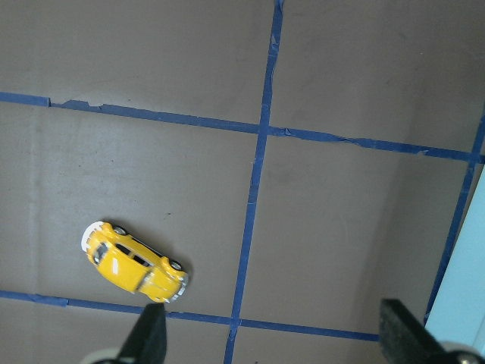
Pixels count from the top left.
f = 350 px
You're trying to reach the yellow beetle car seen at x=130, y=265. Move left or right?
Left, I think.

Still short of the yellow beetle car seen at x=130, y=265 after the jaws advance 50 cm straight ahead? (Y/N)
N

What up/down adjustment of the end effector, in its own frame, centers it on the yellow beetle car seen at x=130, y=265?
The gripper should go 5.7 cm down.

